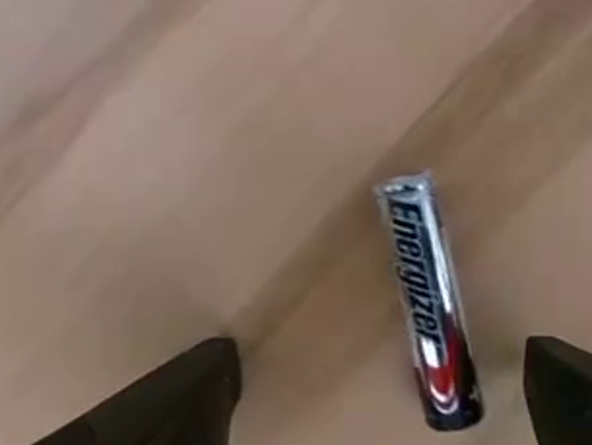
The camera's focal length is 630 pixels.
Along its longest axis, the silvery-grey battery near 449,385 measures 36mm.
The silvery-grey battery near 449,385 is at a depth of 88mm.
